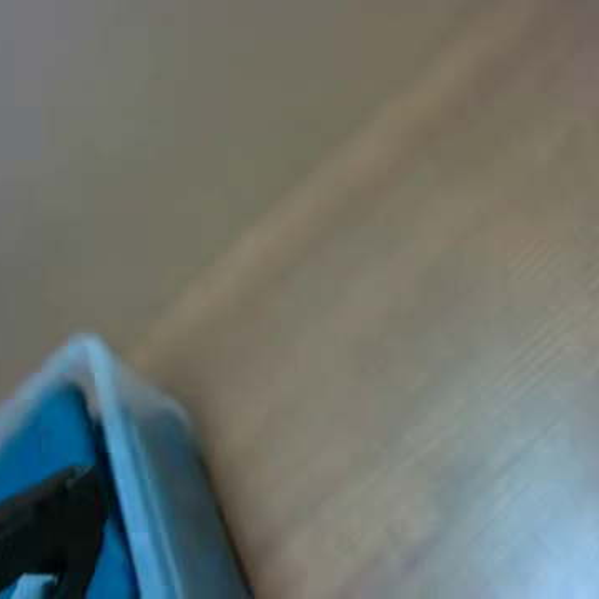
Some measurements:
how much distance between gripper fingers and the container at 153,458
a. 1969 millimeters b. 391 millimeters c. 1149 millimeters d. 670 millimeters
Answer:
b
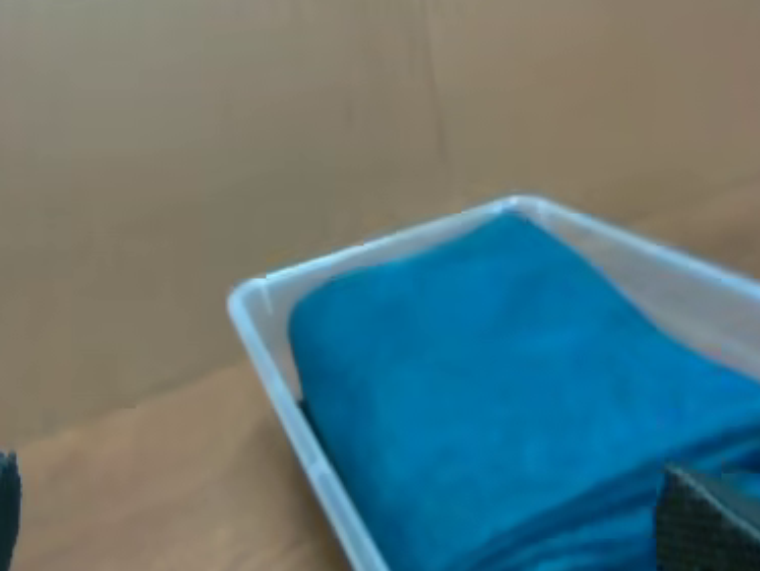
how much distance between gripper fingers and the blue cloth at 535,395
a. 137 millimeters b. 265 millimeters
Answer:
b
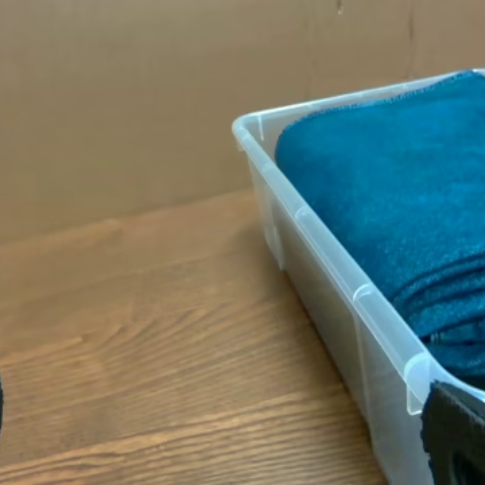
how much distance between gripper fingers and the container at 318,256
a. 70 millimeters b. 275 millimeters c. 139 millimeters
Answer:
c
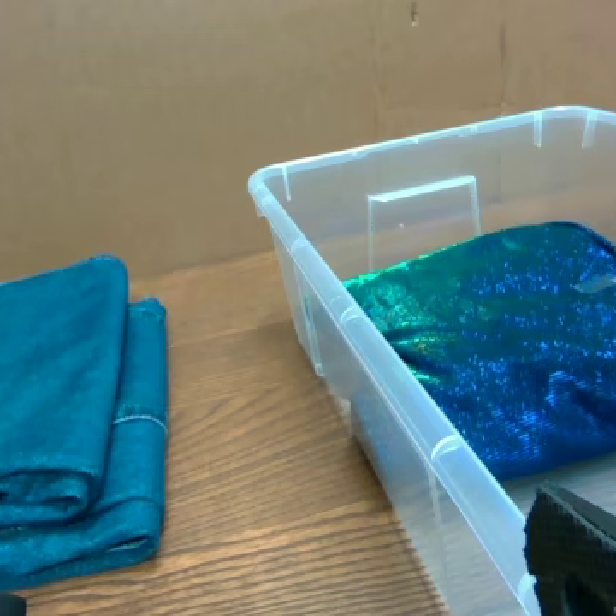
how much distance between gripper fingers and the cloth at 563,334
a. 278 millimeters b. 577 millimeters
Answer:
a
